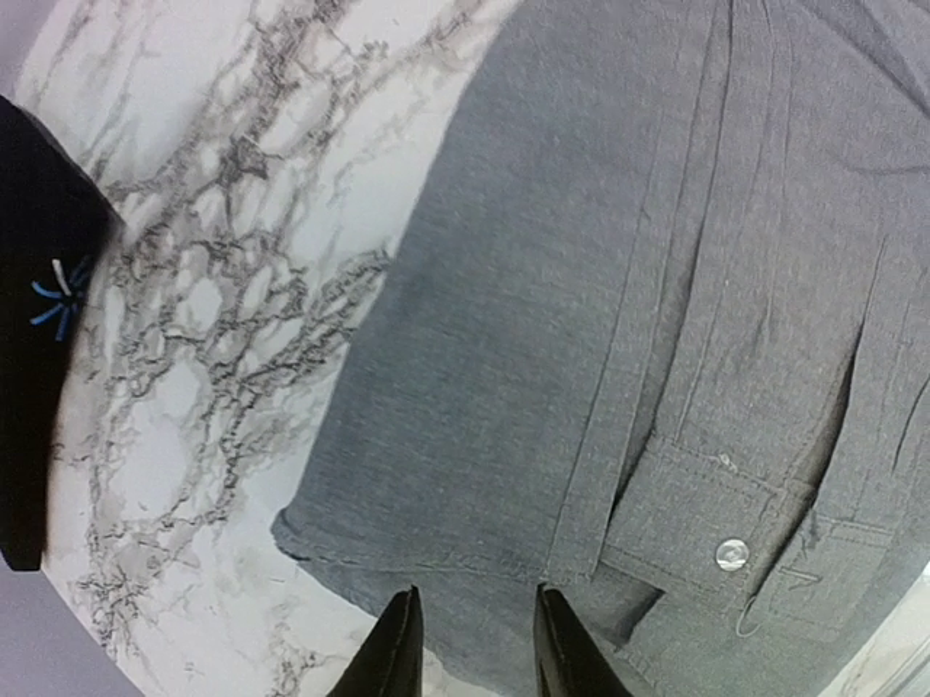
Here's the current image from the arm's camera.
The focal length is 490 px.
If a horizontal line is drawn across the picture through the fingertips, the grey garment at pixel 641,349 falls above it.
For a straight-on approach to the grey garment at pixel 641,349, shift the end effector 5.5 cm to the right and 2.4 cm up.
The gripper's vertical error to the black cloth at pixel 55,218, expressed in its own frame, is 7.7 cm up.
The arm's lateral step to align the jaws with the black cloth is 21.5 cm to the left.
